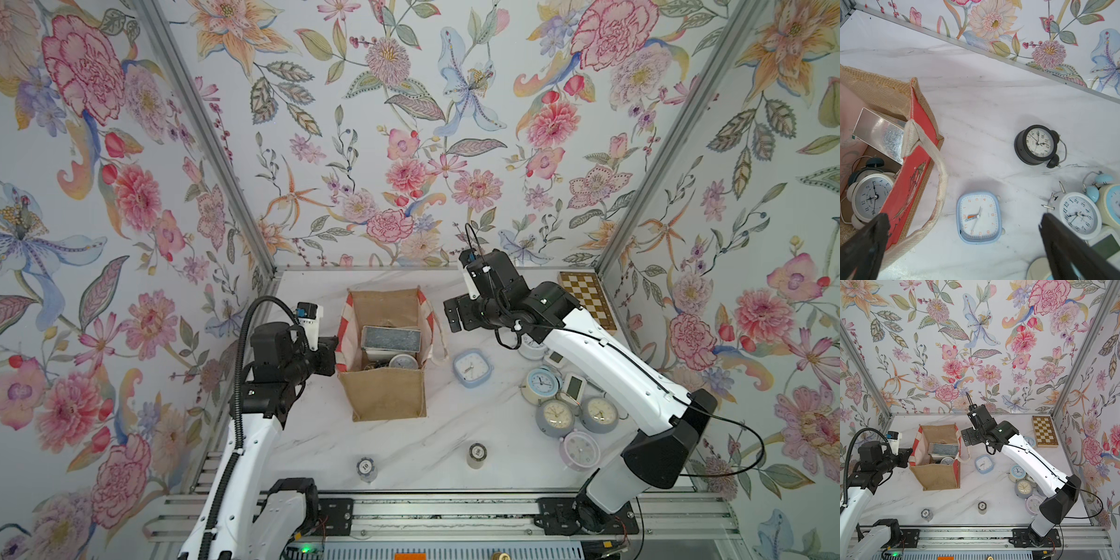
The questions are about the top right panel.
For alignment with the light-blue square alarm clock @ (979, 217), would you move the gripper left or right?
The light-blue square alarm clock @ (979, 217) lies to the gripper's right.
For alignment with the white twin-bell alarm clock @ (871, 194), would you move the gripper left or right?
The white twin-bell alarm clock @ (871, 194) lies to the gripper's left.
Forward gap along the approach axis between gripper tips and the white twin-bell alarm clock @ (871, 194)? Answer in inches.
Along the gripper's pointing direction, the white twin-bell alarm clock @ (871, 194) lies ahead of the fingertips by 5.3 in.
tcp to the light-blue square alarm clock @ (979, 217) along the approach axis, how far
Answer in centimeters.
For the fingertips to be even with the light-blue square alarm clock @ (979, 217), the arm must advance 15.6 cm.
